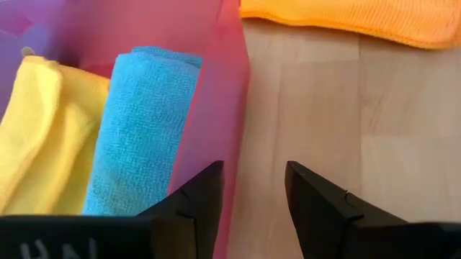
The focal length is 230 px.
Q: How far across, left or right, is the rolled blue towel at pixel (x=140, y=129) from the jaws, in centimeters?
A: Left by 5.8 centimeters.
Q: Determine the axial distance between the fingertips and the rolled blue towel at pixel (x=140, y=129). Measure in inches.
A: 0.7 inches.
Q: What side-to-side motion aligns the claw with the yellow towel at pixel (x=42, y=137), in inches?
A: Left by 4.5 inches.
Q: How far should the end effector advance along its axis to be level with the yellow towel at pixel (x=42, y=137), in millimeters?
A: 22 millimeters.
